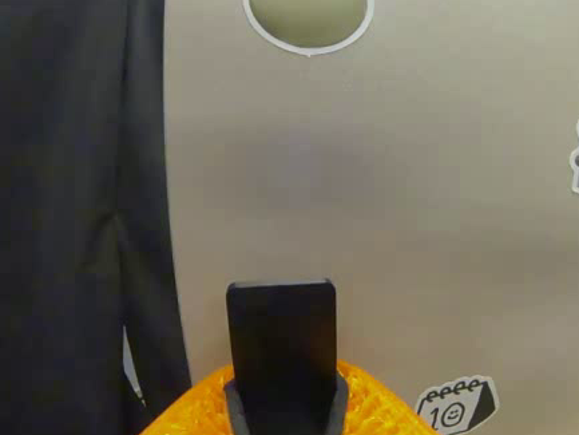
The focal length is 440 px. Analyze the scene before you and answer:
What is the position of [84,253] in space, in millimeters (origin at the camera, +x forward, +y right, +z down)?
(584, -304, 65)

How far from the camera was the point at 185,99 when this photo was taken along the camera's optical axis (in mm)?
132

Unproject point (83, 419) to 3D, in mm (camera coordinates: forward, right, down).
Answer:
(562, -329, 377)

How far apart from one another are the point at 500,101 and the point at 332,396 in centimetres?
12.4

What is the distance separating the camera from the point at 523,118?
13.3cm

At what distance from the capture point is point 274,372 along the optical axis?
115 millimetres

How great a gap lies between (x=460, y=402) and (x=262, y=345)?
95mm

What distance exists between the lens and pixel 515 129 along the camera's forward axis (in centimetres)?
13.4

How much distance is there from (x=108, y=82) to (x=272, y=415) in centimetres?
66.1

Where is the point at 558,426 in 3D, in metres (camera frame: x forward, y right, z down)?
(0.149, 0.125, 0.115)

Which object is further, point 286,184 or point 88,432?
point 88,432

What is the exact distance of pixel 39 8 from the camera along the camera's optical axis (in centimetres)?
51.0

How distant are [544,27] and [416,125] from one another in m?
0.073

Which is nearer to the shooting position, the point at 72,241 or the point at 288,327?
the point at 288,327

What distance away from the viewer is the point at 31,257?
1.698ft

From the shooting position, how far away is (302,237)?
0.451 feet

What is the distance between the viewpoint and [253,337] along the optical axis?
0.114 m

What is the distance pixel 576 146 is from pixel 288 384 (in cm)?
13.8

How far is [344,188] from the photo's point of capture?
0.446 ft

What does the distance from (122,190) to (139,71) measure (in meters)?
0.222

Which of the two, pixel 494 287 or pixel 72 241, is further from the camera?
pixel 72 241
